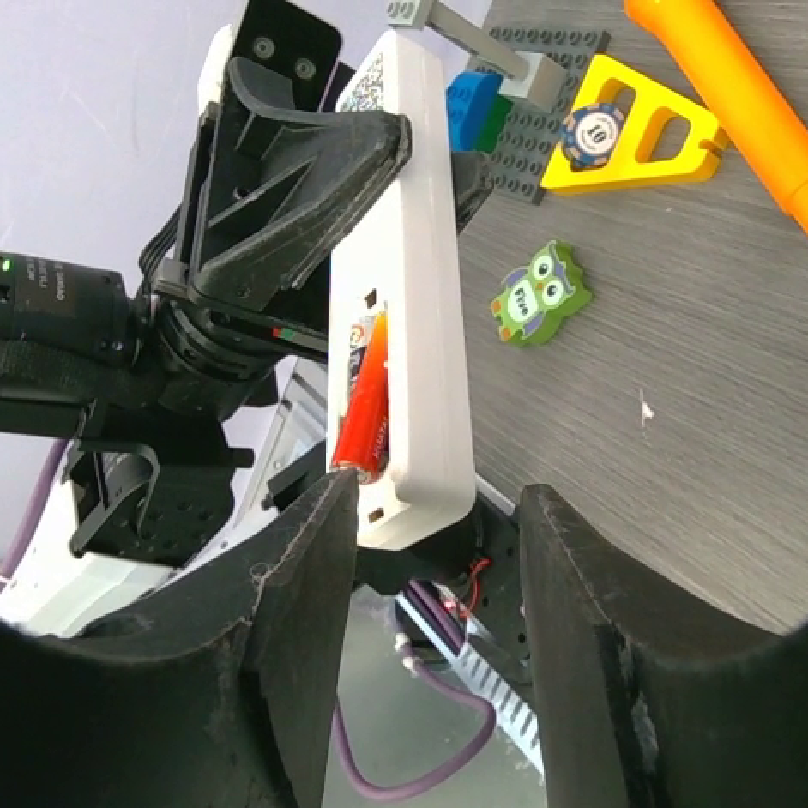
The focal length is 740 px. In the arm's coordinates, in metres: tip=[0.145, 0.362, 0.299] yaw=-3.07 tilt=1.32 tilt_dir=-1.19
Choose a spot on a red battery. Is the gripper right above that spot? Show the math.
Red battery: pixel (362, 407)
Going straight down, the gripper lands at: (435, 497)
Error right in the picture ≈ -0.015 m
Error up in the picture ≈ 0.020 m
Picture right, in the arm's axes = (cos(yaw), sin(yaw)) = (cos(-3.07), sin(-3.07)) = (-0.997, -0.072)
Picture up, in the arm's axes = (-sin(yaw), cos(yaw)) = (0.072, -0.997)
Move = error right * picture right + error up * picture up = -0.015 * (-0.997, -0.072) + 0.020 * (0.072, -0.997) = (0.016, -0.019) m
New position = tip + move = (0.145, 0.362) + (0.016, -0.019) = (0.161, 0.343) m
Length of the move = sqrt(0.016^2 + (-0.019)^2) = 0.025 m
Lined up (within 0.02 m)? 0.025 >= 0.02, so no
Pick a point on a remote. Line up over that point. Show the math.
Remote: pixel (419, 292)
Going straight down, the gripper lands at: (435, 497)
Error right in the picture ≈ -0.008 m
Error up in the picture ≈ 0.048 m
Picture right, in the arm's axes = (cos(yaw), sin(yaw)) = (cos(-3.07), sin(-3.07)) = (-0.997, -0.072)
Picture up, in the arm's axes = (-sin(yaw), cos(yaw)) = (0.072, -0.997)
Move = error right * picture right + error up * picture up = -0.008 * (-0.997, -0.072) + 0.048 * (0.072, -0.997) = (0.011, -0.047) m
New position = tip + move = (0.145, 0.362) + (0.011, -0.047) = (0.156, 0.315) m
Length of the move = sqrt(0.011^2 + (-0.047)^2) = 0.048 m
Lined up already (within 0.02 m)? 0.048 >= 0.02, so no
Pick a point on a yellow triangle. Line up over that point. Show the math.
Yellow triangle: pixel (630, 134)
Going straight down, the gripper lands at: (435, 497)
Error right in the picture ≈ -0.113 m, ignoring height (the point only appears right of the landing spot because of the viewpoint)
Error up in the picture ≈ 0.282 m
Picture right, in the arm's axes = (cos(yaw), sin(yaw)) = (cos(-3.07), sin(-3.07)) = (-0.997, -0.072)
Picture up, in the arm's axes = (-sin(yaw), cos(yaw)) = (0.072, -0.997)
Move = error right * picture right + error up * picture up = -0.113 * (-0.997, -0.072) + 0.282 * (0.072, -0.997) = (0.133, -0.273) m
New position = tip + move = (0.145, 0.362) + (0.133, -0.273) = (0.278, 0.089) m
Length of the move = sqrt(0.133^2 + (-0.273)^2) = 0.304 m
Lined up already (within 0.02 m)? 0.304 >= 0.02, so no
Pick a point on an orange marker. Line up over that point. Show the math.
Orange marker: pixel (740, 107)
Going straight down, the gripper lands at: (435, 497)
Error right in the picture ≈ -0.035 m, ignoring height (the point only appears right of the landing spot because of the viewpoint)
Error up in the picture ≈ 0.247 m
Picture right, in the arm's axes = (cos(yaw), sin(yaw)) = (cos(-3.07), sin(-3.07)) = (-0.997, -0.072)
Picture up, in the arm's axes = (-sin(yaw), cos(yaw)) = (0.072, -0.997)
Move = error right * picture right + error up * picture up = -0.035 * (-0.997, -0.072) + 0.247 * (0.072, -0.997) = (0.053, -0.244) m
New position = tip + move = (0.145, 0.362) + (0.053, -0.244) = (0.198, 0.118) m
Length of the move = sqrt(0.053^2 + (-0.244)^2) = 0.250 m
Lined up already (within 0.02 m)? 0.250 >= 0.02, so no
